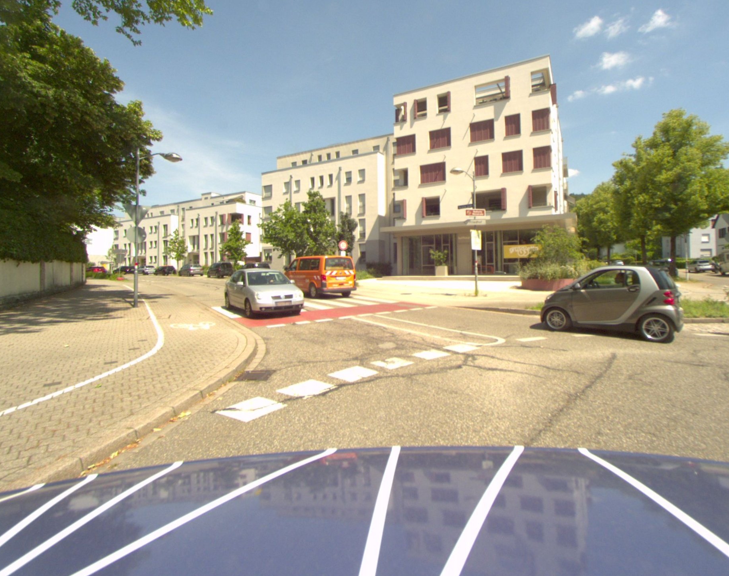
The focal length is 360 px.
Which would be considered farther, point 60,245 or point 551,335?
point 60,245

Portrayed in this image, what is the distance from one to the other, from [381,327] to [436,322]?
174 centimetres

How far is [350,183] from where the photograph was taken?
42.2 meters

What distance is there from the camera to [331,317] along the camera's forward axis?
12013 millimetres

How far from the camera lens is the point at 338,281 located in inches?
650

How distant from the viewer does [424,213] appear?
30418 millimetres

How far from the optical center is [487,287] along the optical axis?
21068 mm

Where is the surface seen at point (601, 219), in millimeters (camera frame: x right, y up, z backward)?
(37528, 10776, -53538)

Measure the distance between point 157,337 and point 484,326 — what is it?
8.17m

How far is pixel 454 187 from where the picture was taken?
29093mm

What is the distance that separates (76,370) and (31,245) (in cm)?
1032

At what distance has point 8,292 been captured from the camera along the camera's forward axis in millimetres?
12920

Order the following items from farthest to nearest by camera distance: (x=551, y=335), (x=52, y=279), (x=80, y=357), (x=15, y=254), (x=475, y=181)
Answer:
(x=475, y=181), (x=52, y=279), (x=15, y=254), (x=551, y=335), (x=80, y=357)

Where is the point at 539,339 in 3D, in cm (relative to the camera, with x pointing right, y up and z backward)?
(390, -114, -780)

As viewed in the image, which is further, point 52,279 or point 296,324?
point 52,279

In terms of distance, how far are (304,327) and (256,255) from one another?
5342 centimetres

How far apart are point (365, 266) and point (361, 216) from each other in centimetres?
579

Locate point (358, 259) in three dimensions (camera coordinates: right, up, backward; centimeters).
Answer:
(-46, 339, -4213)

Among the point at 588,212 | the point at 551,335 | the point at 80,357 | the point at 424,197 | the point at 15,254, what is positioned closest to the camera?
the point at 80,357

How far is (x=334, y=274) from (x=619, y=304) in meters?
11.3

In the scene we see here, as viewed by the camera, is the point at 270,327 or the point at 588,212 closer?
the point at 270,327

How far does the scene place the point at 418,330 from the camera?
9.22m

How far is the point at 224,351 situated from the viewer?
734cm
